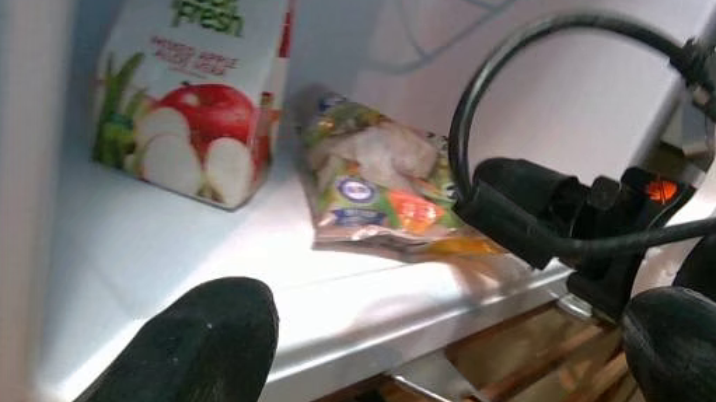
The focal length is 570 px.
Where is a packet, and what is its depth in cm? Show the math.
Location: (192, 72)
Endpoints: (108, 41), (285, 76)
Apparent size = √((285 - 108)² + (76 - 41)²) = 180 px
Real size ≈ 7.6 cm
Distance = focal length × real size / apparent size = 570 × 7.6 / 180 = 24.1 cm
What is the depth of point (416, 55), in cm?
44.7
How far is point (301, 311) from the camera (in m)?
0.23
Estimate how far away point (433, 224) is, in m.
0.29
